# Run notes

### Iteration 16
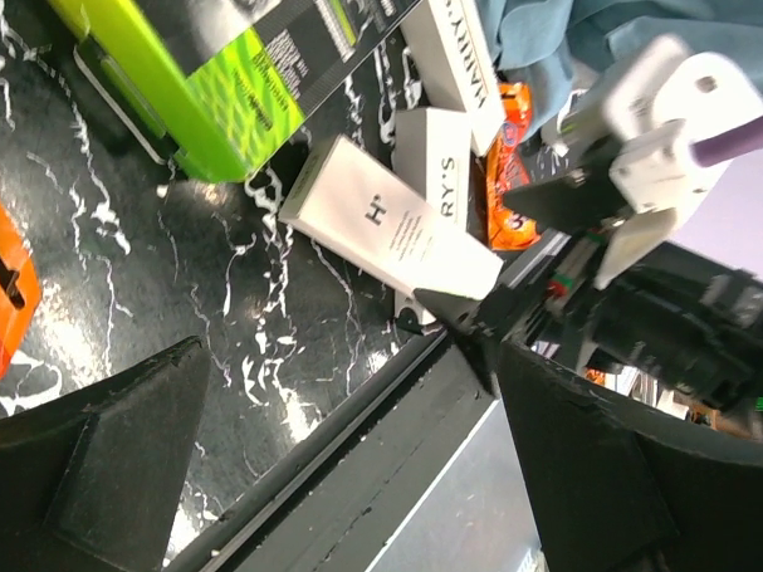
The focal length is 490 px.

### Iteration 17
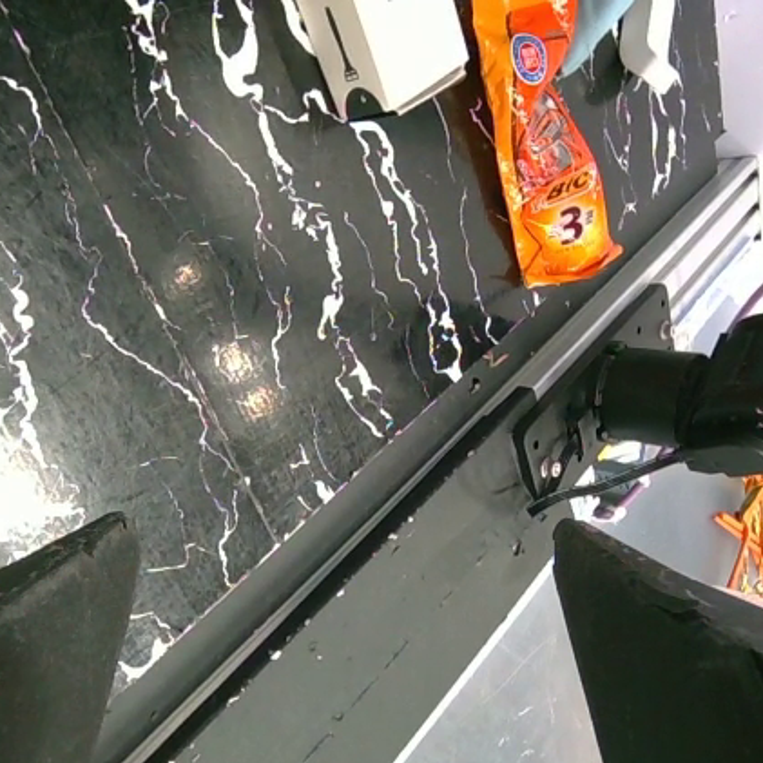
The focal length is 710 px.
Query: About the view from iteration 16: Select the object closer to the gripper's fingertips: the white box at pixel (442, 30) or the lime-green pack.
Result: the lime-green pack
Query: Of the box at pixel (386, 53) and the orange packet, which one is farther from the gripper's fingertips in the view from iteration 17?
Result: the orange packet
